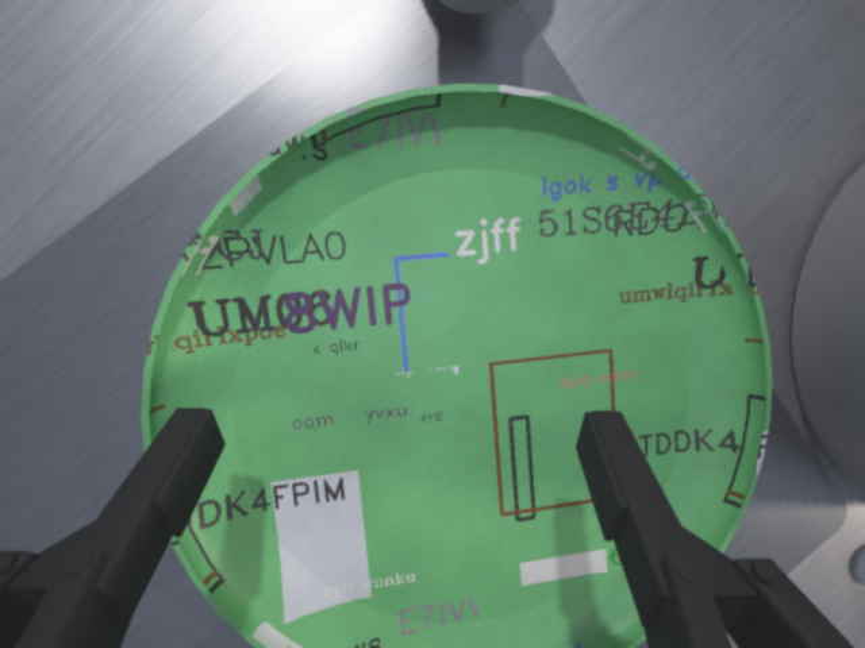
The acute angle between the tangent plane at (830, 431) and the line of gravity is 7 deg.
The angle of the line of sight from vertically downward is 9 deg.
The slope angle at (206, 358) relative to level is 21 deg.
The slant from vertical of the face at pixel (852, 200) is 7 deg.
